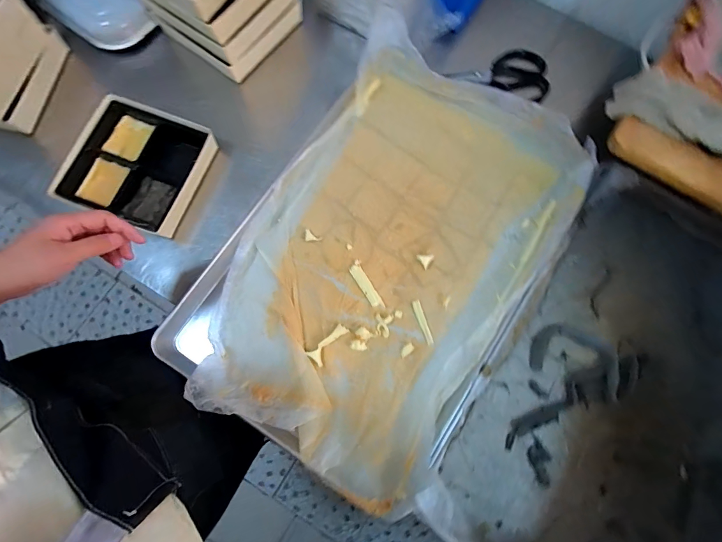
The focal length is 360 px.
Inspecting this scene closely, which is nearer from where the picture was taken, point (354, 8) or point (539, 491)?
point (539, 491)

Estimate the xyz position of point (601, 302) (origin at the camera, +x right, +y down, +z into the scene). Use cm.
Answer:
(36.3, 4.8, 52.1)

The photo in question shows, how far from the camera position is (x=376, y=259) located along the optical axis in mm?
539

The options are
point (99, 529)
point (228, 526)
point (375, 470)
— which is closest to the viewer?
point (99, 529)

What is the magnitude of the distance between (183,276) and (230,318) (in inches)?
3.71

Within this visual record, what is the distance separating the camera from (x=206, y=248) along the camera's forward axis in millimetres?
554

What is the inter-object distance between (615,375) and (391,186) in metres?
0.427

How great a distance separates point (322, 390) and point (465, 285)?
257 millimetres

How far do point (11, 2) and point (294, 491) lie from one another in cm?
128.6

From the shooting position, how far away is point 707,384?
1.584ft

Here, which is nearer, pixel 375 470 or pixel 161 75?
pixel 375 470

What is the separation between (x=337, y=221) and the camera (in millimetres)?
551

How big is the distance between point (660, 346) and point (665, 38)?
1.372ft

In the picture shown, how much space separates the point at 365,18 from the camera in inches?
23.39

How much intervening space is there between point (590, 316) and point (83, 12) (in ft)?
3.000

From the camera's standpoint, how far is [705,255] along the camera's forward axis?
51.6cm

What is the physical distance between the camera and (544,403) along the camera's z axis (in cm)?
47.9

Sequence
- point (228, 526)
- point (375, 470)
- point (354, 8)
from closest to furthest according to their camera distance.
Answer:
point (375, 470) → point (354, 8) → point (228, 526)

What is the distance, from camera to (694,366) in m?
0.494

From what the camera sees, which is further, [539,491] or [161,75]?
[161,75]

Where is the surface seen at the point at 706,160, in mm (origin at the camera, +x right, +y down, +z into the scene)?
(405, -129, 406)

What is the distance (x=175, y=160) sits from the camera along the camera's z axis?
55.9 cm

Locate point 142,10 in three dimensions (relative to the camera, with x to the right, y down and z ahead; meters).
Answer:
(-0.358, -0.426, 0.618)
